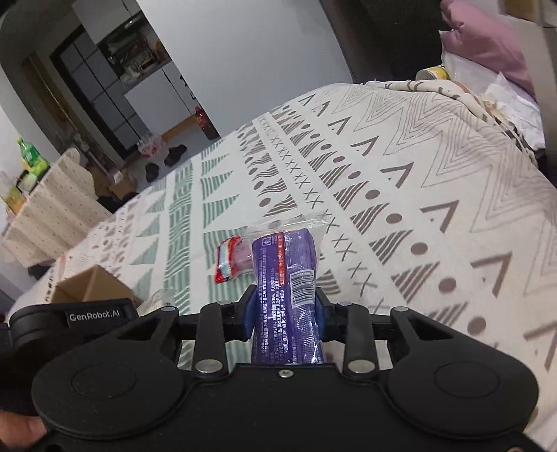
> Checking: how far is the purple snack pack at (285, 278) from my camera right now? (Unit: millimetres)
128 mm
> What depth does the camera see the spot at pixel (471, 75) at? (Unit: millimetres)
300 mm
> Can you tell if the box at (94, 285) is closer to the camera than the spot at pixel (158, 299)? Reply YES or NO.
YES
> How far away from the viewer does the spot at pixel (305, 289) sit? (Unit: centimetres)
12.3 cm
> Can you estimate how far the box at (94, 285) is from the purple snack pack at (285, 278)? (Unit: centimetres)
28.1 cm
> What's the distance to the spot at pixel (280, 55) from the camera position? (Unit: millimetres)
1246 mm
